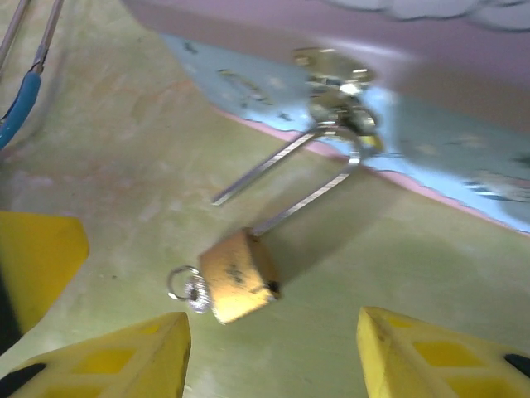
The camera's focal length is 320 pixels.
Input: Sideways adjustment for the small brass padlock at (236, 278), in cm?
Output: left: 1.3 cm
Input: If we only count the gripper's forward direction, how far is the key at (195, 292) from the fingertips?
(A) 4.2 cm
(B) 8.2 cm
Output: A
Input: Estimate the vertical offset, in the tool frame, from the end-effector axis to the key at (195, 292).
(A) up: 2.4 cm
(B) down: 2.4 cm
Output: B
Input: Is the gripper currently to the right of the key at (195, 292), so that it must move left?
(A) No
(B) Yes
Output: B
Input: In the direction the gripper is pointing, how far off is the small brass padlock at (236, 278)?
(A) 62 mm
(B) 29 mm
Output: B
